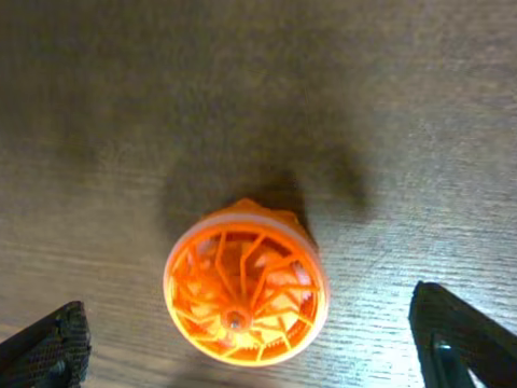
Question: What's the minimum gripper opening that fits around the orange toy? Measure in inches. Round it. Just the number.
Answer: 2

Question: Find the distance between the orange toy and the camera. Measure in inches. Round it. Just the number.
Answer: 4

